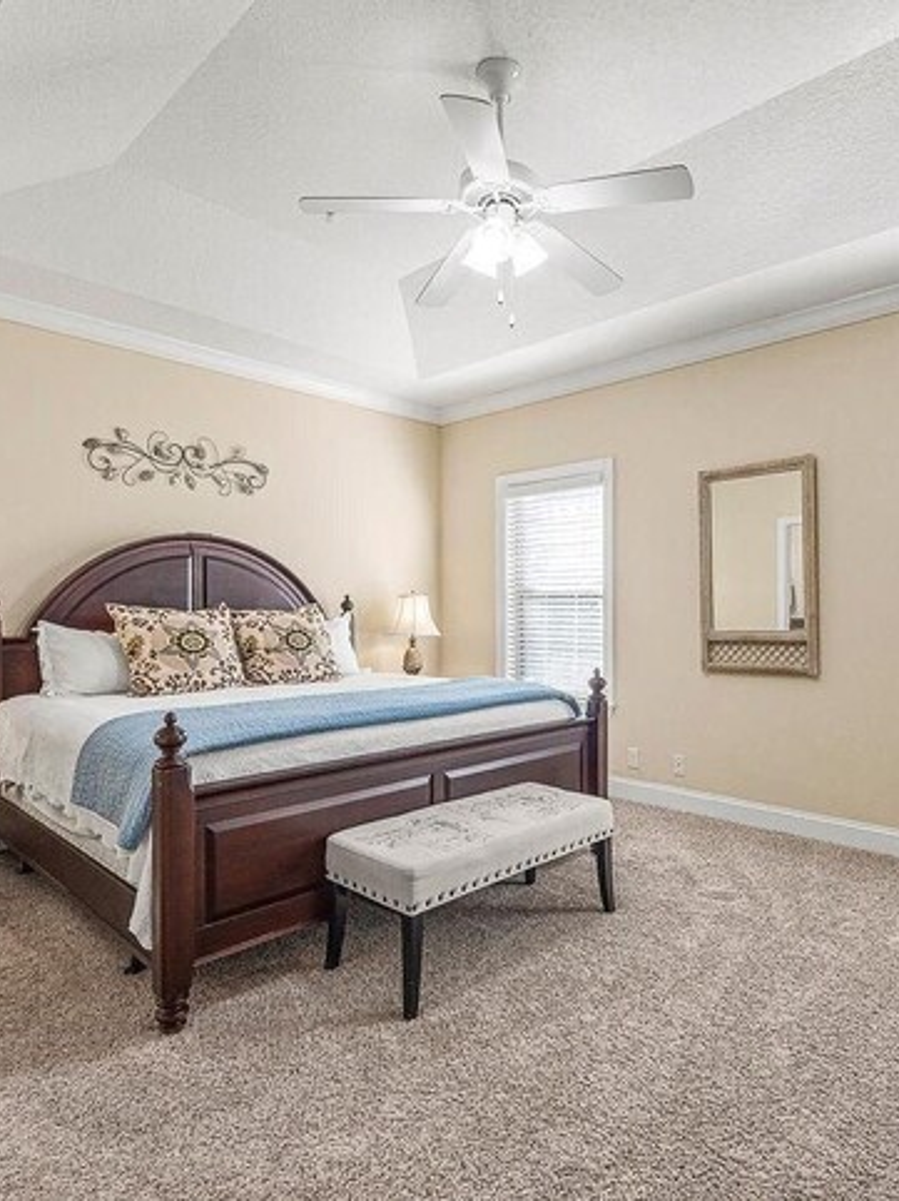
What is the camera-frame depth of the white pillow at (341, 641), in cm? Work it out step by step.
Edge pixels: (338, 613), (348, 675)
Real size across the line of sight: about 37.8 cm
Apparent size = sqrt((348 - 338)^2 + (675 - 613)^2) = 63 px
Focal length: about 790 px
Depth = focal length * real size / apparent size = 790 * 37.8 / 63 = 474.0 cm
